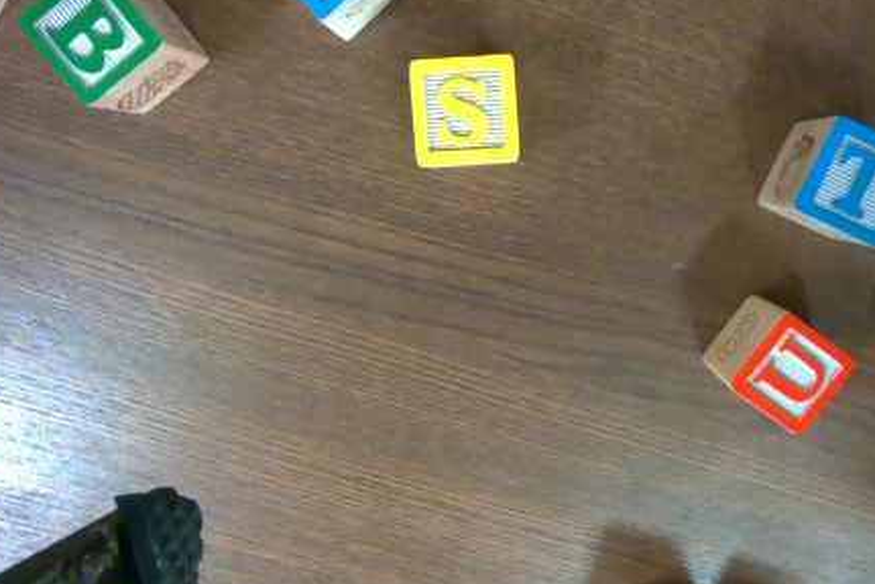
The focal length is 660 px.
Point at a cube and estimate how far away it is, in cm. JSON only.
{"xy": [843, 176], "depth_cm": 19.5}
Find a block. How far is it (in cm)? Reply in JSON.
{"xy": [106, 31], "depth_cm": 18.5}
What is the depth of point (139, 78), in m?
0.193
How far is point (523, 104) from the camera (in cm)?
22.0
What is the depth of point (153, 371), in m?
0.235
